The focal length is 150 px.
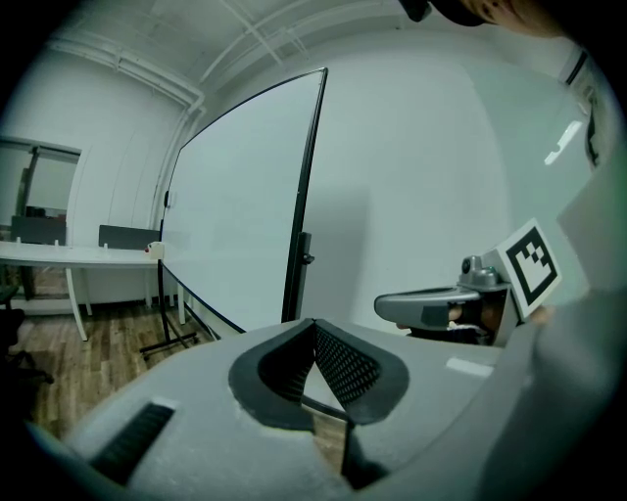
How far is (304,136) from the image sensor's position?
32.2 centimetres

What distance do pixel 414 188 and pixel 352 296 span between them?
0.58 metres

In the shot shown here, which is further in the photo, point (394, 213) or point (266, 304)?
point (394, 213)

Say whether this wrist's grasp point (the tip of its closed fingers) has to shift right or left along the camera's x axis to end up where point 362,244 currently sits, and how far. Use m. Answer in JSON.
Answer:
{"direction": "right", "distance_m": 0.216}

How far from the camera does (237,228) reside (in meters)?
0.41

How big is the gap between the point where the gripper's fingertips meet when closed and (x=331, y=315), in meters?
0.68

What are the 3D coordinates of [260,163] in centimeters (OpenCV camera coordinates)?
(-15.8, -24.4, 38.0)

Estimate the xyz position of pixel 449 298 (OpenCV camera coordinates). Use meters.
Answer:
(0.121, 0.046, 0.102)

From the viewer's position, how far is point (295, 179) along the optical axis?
0.33 meters

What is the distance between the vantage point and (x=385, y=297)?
13.7cm

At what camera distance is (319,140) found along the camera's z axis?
78.4 centimetres

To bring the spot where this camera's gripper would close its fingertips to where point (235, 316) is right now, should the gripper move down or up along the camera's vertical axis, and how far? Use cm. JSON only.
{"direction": "down", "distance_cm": 16.1}

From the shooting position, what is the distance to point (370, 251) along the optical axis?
64.9 centimetres

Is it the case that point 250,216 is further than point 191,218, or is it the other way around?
point 191,218

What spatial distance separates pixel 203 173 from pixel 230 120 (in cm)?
27.1

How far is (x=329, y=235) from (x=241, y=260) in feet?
1.50

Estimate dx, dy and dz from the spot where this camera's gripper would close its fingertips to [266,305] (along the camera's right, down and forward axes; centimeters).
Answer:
(-12.9, 9.3, 24.1)

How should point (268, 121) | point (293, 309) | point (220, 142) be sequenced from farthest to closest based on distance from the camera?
point (220, 142), point (268, 121), point (293, 309)

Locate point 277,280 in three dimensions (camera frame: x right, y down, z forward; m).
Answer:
(-0.087, 0.076, 0.338)

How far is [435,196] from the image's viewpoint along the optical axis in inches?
20.86

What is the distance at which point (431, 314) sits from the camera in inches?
4.24

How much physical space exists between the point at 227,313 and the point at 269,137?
57.1 cm

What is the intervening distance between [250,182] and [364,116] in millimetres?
800

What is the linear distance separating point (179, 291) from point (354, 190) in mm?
1936

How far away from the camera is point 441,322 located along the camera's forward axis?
0.10 m

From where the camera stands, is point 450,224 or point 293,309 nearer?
point 293,309

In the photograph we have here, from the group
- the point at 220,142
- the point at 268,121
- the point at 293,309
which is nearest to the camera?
the point at 293,309
